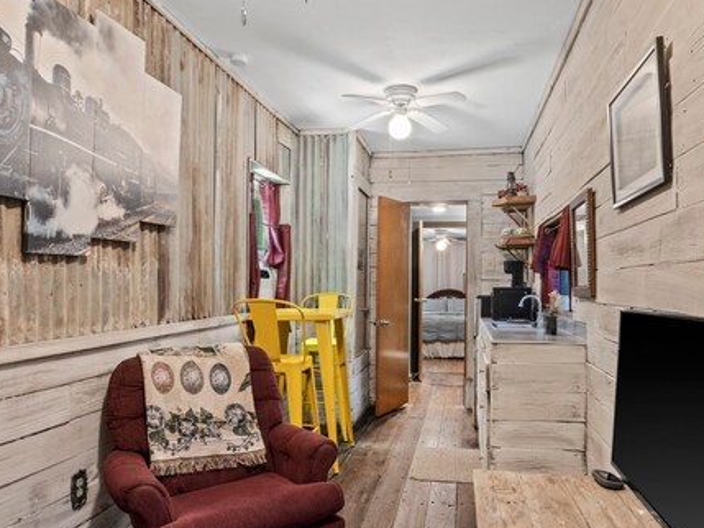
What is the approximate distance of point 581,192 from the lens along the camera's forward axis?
2.66m

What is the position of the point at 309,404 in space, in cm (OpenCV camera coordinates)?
(-32, 108, 428)

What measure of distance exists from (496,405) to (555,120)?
6.44ft

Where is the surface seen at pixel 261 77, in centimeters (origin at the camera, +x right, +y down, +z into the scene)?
(-61, -127, 376)

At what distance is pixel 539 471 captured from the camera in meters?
2.52

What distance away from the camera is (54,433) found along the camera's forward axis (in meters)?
2.11

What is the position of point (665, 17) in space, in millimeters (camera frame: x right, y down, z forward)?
(933, -735, 1565)

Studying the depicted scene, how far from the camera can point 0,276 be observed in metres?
1.90

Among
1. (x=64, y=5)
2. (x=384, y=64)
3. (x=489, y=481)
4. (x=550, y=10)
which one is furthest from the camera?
(x=384, y=64)

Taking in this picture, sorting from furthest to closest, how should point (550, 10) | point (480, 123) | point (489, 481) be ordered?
point (480, 123)
point (550, 10)
point (489, 481)

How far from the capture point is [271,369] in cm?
282

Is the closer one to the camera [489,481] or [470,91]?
[489,481]

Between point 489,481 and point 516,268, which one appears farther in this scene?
point 516,268

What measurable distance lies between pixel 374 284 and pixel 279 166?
62.9 inches

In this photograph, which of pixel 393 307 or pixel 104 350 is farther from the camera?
pixel 393 307

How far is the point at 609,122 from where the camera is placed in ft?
6.73

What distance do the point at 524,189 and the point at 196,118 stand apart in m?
2.83

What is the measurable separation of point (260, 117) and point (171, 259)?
1.68 metres

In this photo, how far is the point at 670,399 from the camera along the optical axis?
124 cm

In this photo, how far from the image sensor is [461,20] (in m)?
2.84

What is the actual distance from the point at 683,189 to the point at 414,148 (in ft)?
14.0

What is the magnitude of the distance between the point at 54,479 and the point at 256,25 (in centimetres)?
233

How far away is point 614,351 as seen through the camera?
6.63 ft
